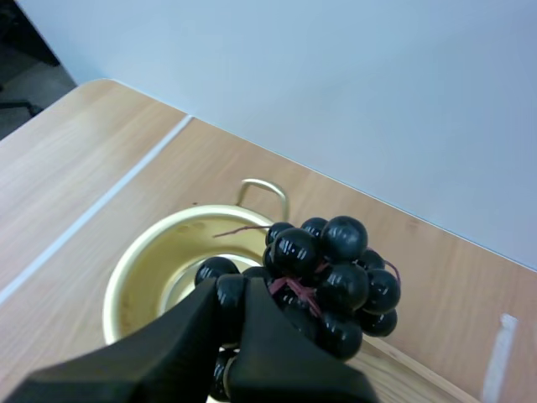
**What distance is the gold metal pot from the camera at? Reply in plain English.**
The depth is 31.0 centimetres.

